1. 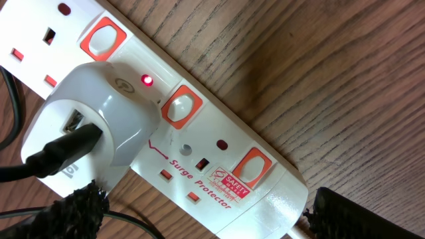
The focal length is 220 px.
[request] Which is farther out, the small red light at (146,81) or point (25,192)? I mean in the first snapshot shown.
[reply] point (25,192)
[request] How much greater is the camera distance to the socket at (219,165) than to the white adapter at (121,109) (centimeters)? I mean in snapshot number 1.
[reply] 3.7
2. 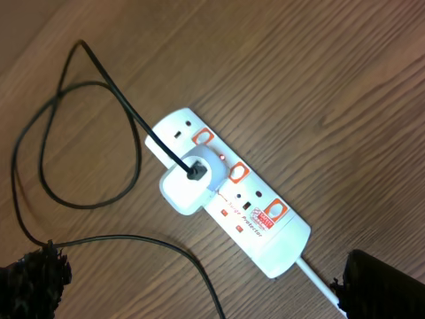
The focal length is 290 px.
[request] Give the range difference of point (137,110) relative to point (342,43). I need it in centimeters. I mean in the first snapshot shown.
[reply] -3.0
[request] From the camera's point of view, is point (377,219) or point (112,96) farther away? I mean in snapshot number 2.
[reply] point (112,96)
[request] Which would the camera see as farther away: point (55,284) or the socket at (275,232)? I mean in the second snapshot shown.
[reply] socket at (275,232)
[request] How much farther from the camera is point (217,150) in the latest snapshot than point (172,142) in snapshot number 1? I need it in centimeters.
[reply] 18.5
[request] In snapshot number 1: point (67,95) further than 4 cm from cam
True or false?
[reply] True.
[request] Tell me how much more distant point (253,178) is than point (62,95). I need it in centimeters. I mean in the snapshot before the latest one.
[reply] 3.8
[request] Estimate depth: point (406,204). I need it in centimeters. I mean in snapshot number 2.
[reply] 28.5
